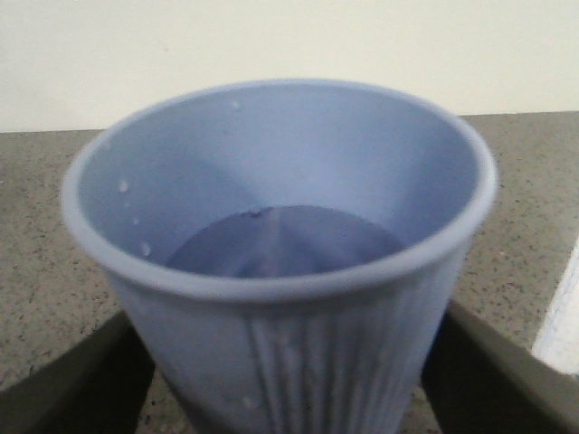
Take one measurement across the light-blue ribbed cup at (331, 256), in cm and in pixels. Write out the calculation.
True span ≈ 6.2 cm
Endpoints: (92, 256), (463, 256)
Span in the image = 463 - 92 = 371 px
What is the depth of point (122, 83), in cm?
34.1
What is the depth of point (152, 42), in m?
0.324
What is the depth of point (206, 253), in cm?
11.8
